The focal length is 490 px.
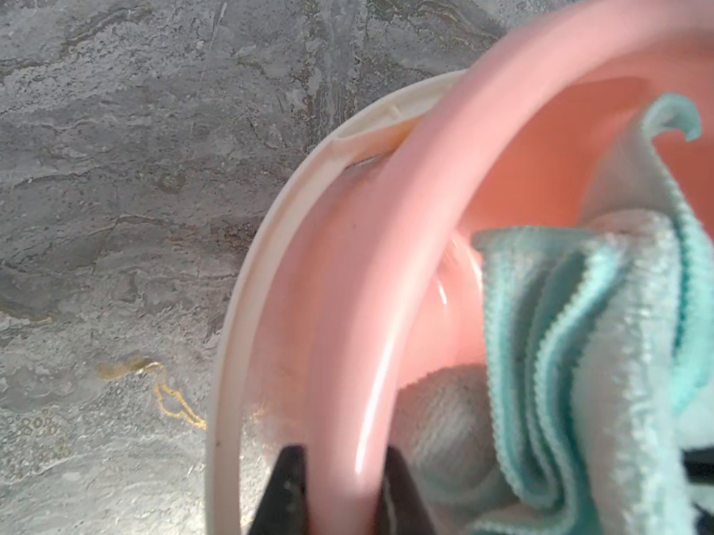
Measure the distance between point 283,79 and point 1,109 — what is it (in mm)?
136

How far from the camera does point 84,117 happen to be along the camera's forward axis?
0.758 feet

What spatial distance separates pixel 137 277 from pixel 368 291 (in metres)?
0.196

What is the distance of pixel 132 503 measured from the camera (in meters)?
0.238

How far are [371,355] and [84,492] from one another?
0.705ft

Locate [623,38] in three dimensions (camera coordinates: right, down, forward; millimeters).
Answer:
(50, -40, 89)

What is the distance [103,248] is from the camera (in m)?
0.234

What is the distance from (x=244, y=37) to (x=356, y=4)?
0.073m

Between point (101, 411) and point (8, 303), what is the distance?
0.061 m

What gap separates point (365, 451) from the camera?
78 millimetres

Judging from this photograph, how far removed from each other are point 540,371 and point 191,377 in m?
0.192

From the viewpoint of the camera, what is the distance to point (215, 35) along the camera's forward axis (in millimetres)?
254

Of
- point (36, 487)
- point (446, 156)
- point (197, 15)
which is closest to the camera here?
point (446, 156)

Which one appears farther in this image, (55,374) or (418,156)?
(55,374)

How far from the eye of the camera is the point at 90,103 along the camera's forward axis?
0.232 meters

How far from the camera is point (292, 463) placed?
84 millimetres

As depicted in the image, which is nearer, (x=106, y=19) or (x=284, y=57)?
(x=106, y=19)

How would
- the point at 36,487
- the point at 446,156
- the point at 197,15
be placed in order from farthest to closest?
1. the point at 197,15
2. the point at 36,487
3. the point at 446,156

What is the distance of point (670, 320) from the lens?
91 millimetres

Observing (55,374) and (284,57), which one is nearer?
(55,374)

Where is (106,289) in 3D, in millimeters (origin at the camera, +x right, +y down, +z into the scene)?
(-119, 8, 235)

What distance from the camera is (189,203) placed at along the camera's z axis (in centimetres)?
24.8

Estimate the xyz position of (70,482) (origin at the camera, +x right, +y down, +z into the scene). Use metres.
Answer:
(-0.127, 0.088, 0.230)
